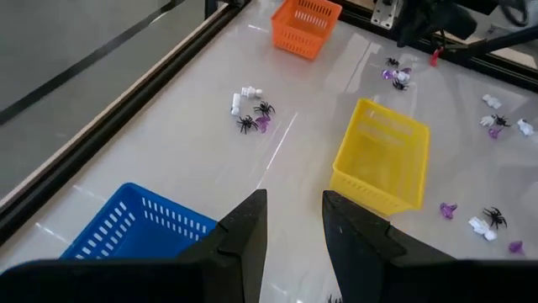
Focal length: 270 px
Query: Where would you grab the black spider seen at [498, 219], its right or left side, to pull it in toward the middle of the image?
Result: left
Query: Poking the blue basket seen at [143, 226] so it moves away from the image's vertical centre line: left or right side?
Result: right
